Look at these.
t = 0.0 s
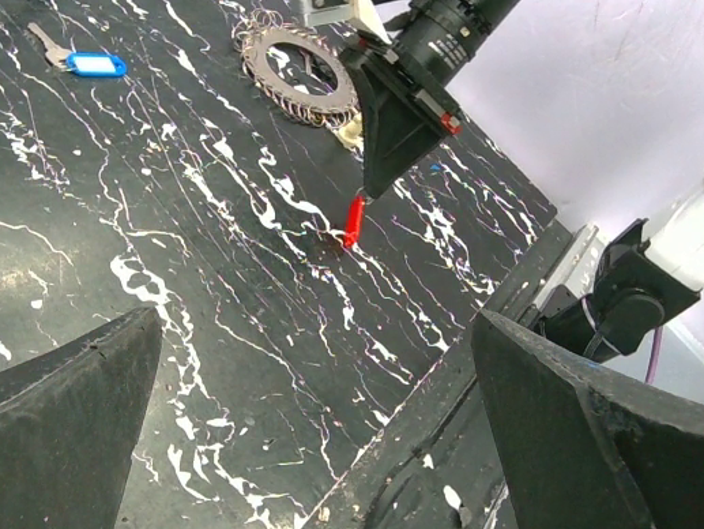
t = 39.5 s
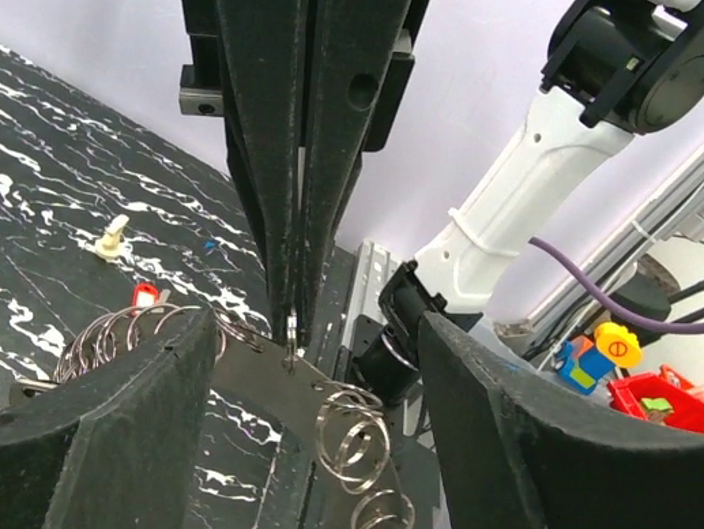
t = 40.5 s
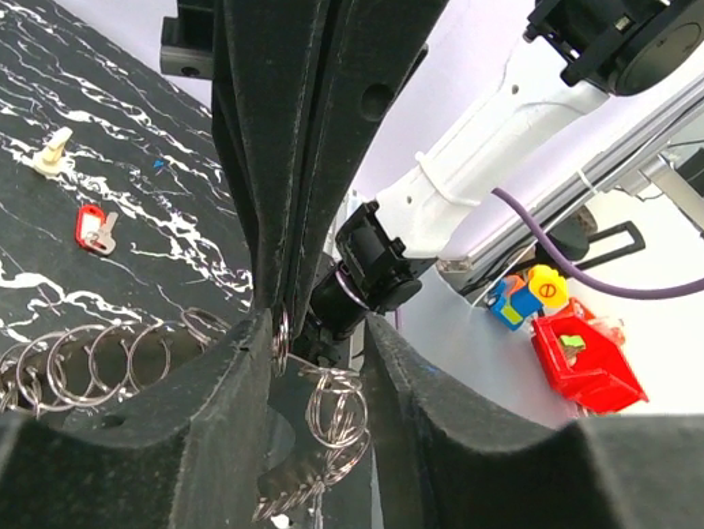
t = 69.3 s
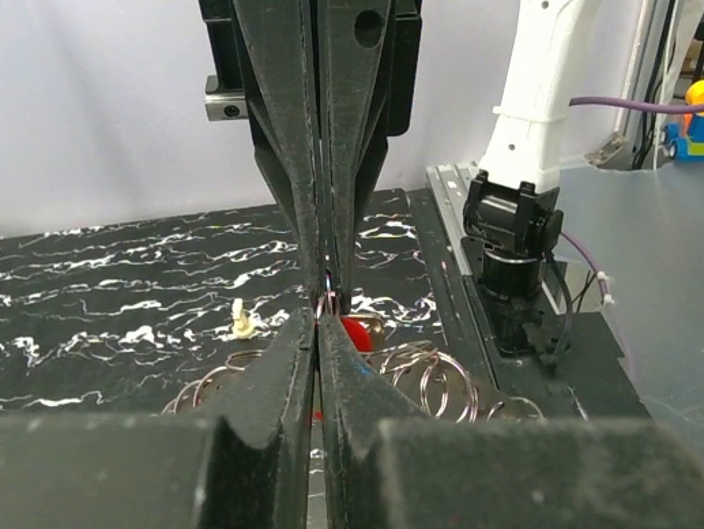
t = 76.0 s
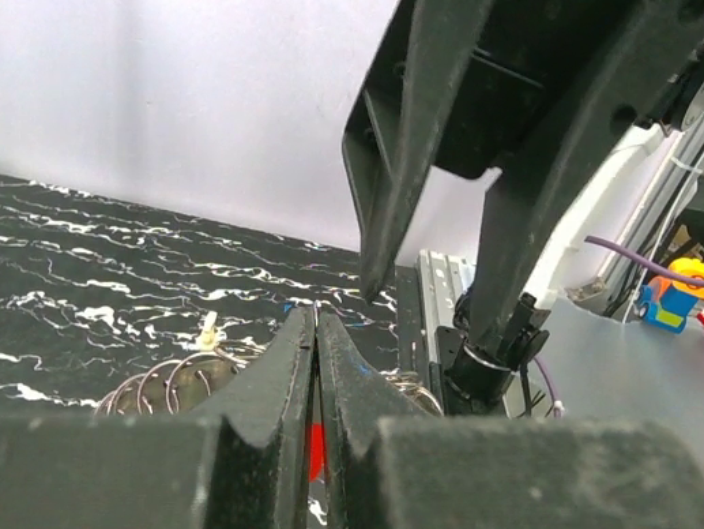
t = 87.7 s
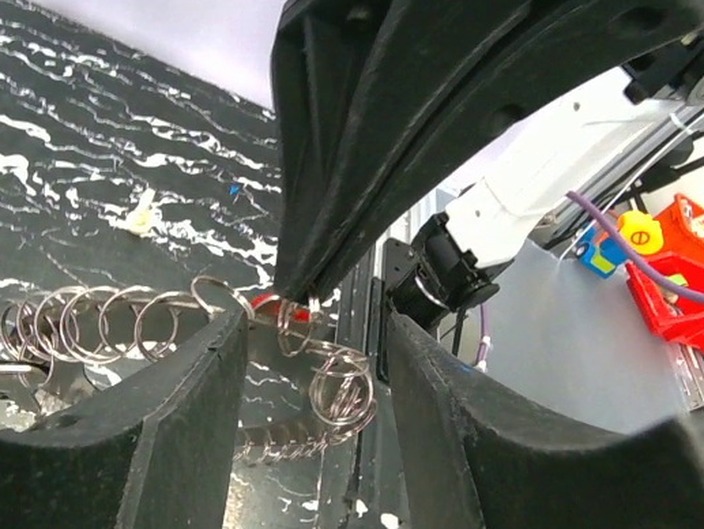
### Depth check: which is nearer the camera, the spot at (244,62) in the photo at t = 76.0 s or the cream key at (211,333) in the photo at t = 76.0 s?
cream key at (211,333) in the photo at t = 76.0 s

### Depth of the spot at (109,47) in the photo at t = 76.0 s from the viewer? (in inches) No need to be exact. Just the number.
28

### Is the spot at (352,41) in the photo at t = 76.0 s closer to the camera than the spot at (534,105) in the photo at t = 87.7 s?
No.

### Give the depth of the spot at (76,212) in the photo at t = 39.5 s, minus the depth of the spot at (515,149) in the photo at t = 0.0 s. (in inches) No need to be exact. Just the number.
-10

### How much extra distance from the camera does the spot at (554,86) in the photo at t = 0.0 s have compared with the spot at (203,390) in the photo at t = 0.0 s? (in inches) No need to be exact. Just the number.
15

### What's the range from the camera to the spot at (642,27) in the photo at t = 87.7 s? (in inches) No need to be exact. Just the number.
4

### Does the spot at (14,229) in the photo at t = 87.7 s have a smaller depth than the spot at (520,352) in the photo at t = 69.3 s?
Yes.

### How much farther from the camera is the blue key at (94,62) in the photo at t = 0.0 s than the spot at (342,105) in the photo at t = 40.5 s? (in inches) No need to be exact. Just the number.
11

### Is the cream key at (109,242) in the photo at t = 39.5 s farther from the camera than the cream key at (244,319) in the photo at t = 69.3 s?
No.

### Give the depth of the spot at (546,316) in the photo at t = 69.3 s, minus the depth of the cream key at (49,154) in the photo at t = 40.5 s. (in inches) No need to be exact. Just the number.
5

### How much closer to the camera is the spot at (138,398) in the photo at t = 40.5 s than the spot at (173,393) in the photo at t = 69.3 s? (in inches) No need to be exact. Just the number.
18

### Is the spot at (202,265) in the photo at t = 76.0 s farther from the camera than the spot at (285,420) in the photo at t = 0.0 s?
Yes.

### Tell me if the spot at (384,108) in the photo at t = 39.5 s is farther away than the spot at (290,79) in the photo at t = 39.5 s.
Yes.

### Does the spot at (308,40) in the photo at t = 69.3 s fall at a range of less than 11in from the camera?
Yes.

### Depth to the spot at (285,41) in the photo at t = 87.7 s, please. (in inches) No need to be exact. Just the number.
6

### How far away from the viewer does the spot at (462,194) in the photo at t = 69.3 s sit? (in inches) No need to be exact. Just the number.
31

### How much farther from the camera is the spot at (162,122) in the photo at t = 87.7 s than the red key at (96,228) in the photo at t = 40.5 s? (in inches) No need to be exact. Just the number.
6

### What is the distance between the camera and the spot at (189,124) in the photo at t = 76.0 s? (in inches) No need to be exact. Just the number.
30

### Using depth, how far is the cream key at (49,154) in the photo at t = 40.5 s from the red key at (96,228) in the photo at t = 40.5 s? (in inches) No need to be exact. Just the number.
3

